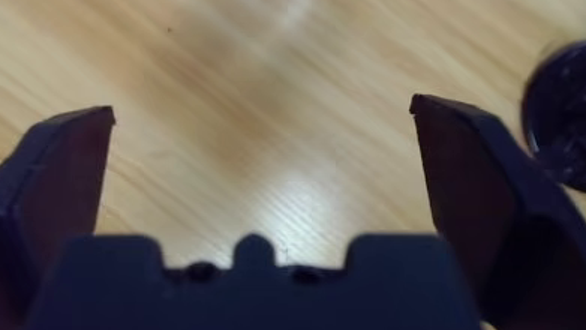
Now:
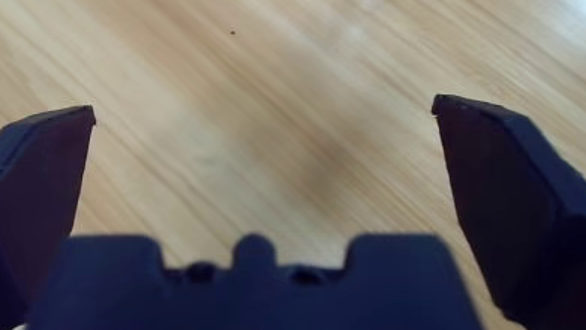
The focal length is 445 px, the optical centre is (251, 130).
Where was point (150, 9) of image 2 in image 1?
[86, 11]
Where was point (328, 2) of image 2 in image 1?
out of view
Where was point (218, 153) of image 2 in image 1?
[168, 148]
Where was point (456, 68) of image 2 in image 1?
[375, 50]
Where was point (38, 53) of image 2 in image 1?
out of view
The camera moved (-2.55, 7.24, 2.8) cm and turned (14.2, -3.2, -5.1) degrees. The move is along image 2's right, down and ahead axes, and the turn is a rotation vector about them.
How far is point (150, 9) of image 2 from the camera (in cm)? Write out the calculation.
Same point in image 1: (86, 11)
Lens distortion: small
Corrected for the turn = (86, 11) rotated by (-14.2, 3.2, 5.1) degrees = (125, 113)
Shift in y = 113 - 9 = 104 px
Pixels from centre = 113 - 130 = -17 px
Depth = (focal length · move down - pixels from centre · move ahead) / shift = (445 · 7.24 - (-17) · 2.8) / 104 = (3221.8 - (-47.6)) / 104 = 3269.4 / 104 = 31.4 cm
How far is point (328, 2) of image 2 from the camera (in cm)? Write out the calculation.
Same point in image 1: out of view, so can't triangulate
Estimated depth ≈ 31.1 cm
